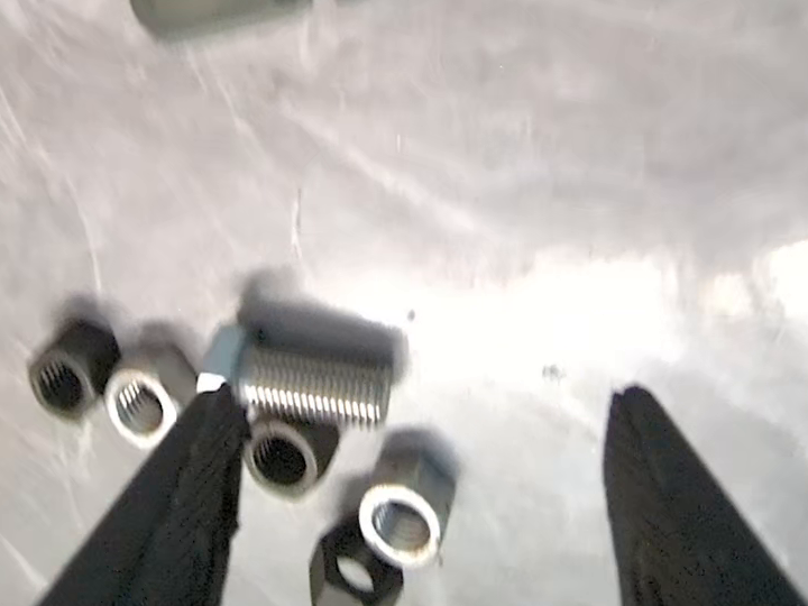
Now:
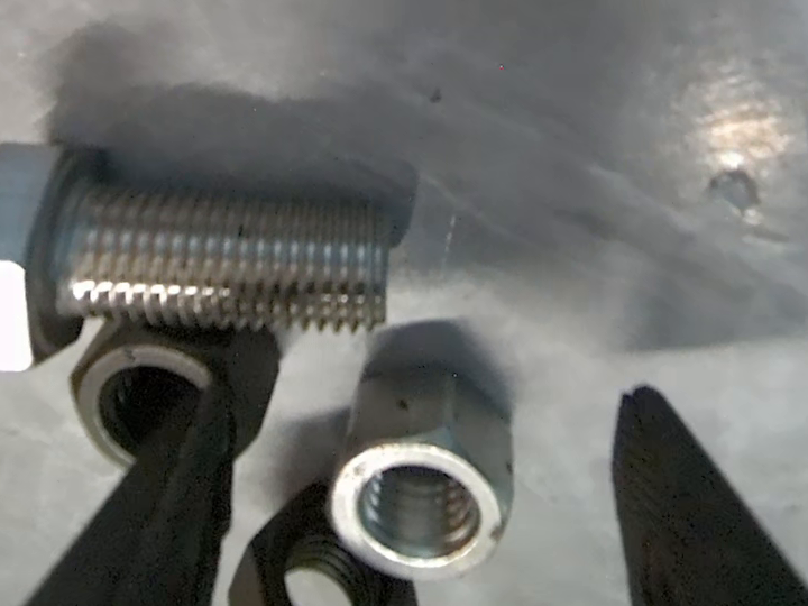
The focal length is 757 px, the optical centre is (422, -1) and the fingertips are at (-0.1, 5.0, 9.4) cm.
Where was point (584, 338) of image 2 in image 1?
[487, 442]
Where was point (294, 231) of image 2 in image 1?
[346, 374]
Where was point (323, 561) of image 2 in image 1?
[357, 555]
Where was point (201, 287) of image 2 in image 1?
[302, 397]
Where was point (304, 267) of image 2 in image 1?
[351, 392]
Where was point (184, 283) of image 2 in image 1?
[295, 394]
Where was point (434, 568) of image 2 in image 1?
[410, 561]
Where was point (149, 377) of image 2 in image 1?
[279, 443]
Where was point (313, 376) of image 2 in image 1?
[355, 450]
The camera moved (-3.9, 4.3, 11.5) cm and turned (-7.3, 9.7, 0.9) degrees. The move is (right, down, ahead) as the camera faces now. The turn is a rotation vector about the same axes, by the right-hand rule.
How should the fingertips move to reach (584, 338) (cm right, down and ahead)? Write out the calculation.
Same point in image 1: (487, 442)
Lens distortion: small
Corrected for the turn = (487, 442) rotated by (7.3, -9.7, -0.9) degrees = (364, 320)
Shift in x = 364 − 584 = -220 px
Pixels from centre = 364 − 422 = -58 px
Depth = (focal length × move right − pixels from centre × move ahead) ÷ shift = (757 × (-3.9) − (-58) × 11.5) ÷ (-220) = (-2952.3 − (-667)) ÷ (-220) = -2285.3 ÷ (-220) = 10.4 cm
Right of the camera ≈ 2.2 cm
Down from the camera ≈ 4.4 cm
From the fingertips = (right, down, depth) − fingertips = (2.2, 4.4, 10.4) − (-0.1, 5.0, 9.4) = (2.3, -0.6, 1.0) cm
Would closing now pinch that exact spot? maybe
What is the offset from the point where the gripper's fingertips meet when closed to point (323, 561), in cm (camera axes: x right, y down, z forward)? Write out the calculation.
Same point in image 1: (357, 555)
Lens distortion: small, but non-square pixels can throw off triangulation
Estimated depth ≈ 10.5 cm
Right of the camera ≈ -1.4 cm
Down from the camera ≈ 7.3 cm
From the fingertips = (right, down, depth) − fingertips = (-1.4, 7.3, 10.5) − (-0.1, 5.0, 9.4) = (-1.3, 2.3, 1.1) cm
Would closing now pinch that exact spot? no
